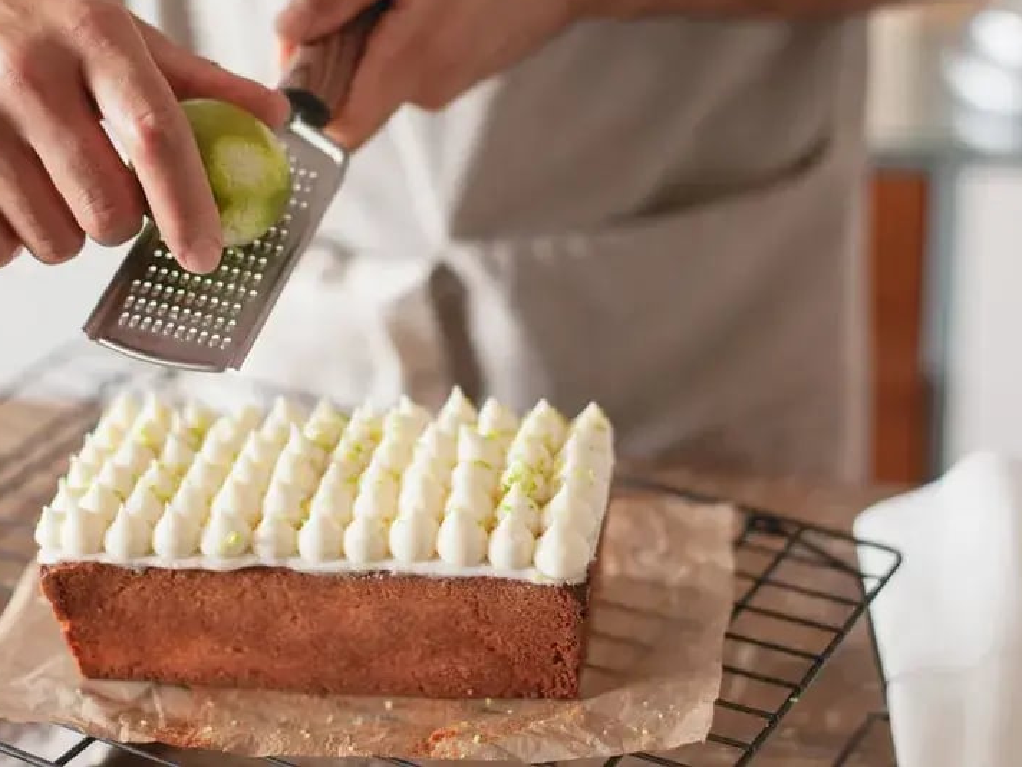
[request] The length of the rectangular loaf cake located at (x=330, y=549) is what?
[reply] About 220 millimeters
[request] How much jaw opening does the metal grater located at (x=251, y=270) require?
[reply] About 58 millimeters
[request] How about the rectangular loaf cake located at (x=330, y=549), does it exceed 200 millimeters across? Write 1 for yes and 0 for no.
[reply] 0
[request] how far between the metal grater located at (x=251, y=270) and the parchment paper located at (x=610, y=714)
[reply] About 221 millimeters
